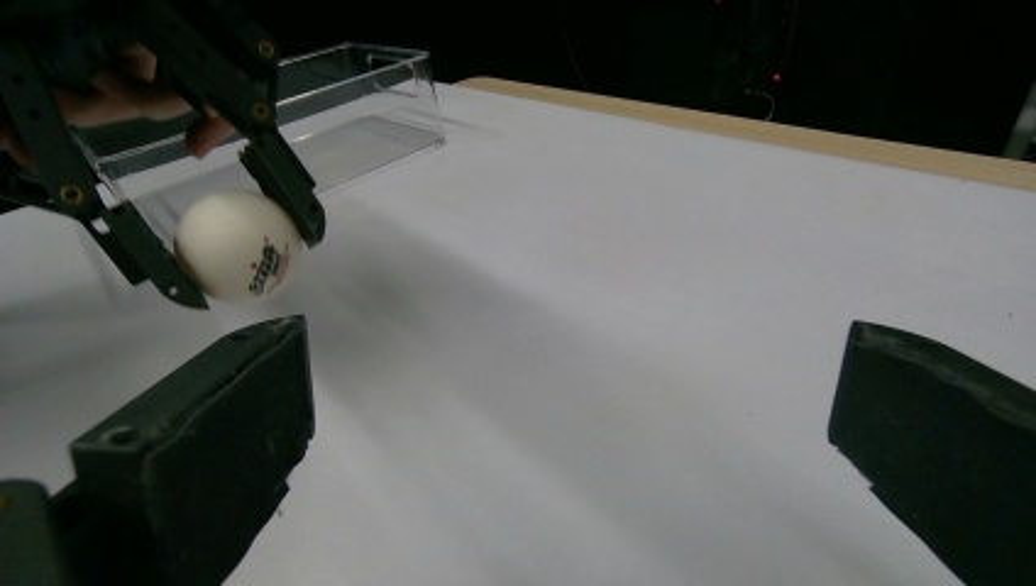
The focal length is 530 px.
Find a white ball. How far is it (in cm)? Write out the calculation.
Position in the image: (238, 245)
Edges: (195, 202), (280, 287)
Apparent size = √((280 − 195)² + (287 − 202)²) = 120 px
Real size ≈ 3.9 cm
Distance from the camera = focal length × real size ÷ apparent size = 530 × 3.9 ÷ 120 = 17.2 cm
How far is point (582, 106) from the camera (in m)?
0.565
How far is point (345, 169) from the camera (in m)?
0.463
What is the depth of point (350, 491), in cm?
20.0
